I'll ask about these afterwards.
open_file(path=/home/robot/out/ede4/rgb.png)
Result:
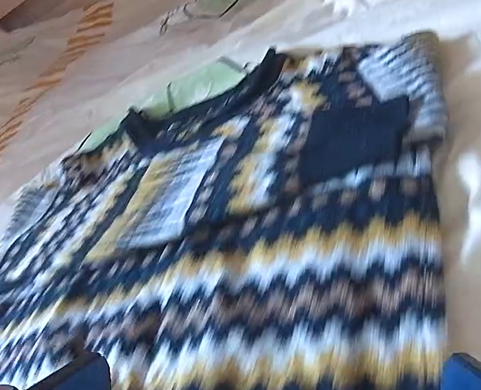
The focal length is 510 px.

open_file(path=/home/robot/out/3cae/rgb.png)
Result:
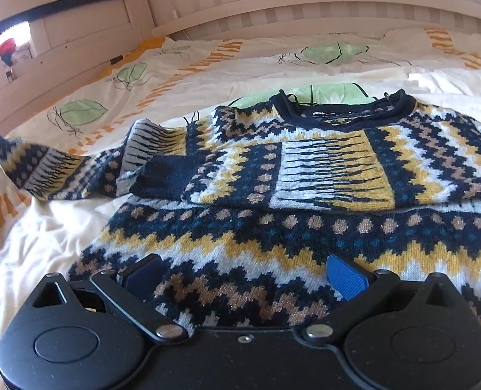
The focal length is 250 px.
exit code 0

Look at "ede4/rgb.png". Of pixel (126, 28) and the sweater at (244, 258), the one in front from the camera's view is the sweater at (244, 258).
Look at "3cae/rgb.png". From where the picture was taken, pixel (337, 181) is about 184 millimetres away.
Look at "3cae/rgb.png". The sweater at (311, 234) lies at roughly 153 millimetres from the camera.
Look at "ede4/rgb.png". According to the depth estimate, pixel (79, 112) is 725 millimetres from the camera.
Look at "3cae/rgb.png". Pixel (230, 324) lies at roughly 115 millimetres from the camera.
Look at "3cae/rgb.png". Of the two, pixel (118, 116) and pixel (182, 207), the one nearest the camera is pixel (182, 207).
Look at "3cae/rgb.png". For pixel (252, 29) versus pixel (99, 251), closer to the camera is pixel (99, 251).
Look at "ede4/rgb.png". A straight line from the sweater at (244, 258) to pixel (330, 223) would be 52 millimetres long.
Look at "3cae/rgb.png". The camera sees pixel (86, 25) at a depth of 816 millimetres.
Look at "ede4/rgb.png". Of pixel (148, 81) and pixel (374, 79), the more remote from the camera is pixel (148, 81).
